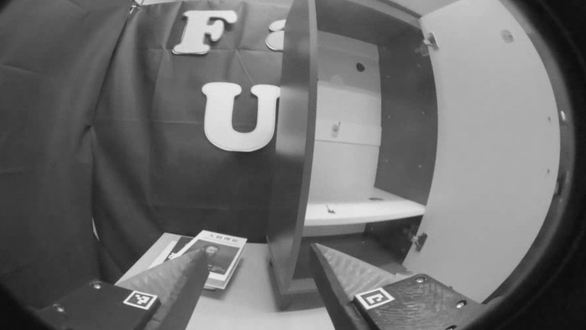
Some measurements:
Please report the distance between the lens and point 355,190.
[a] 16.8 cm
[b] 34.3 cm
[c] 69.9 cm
c
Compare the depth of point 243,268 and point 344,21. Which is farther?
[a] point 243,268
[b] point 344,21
a
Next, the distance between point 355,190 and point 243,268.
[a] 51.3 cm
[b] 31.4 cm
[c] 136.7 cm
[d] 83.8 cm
a
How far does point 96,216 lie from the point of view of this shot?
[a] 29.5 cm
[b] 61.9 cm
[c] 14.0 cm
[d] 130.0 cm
b
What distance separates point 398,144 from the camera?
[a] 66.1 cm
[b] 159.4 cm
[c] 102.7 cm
a
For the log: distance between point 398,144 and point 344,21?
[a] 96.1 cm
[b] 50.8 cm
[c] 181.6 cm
b
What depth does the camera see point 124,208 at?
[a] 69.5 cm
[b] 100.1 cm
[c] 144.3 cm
a
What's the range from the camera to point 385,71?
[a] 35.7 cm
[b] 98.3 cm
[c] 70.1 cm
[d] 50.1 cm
c
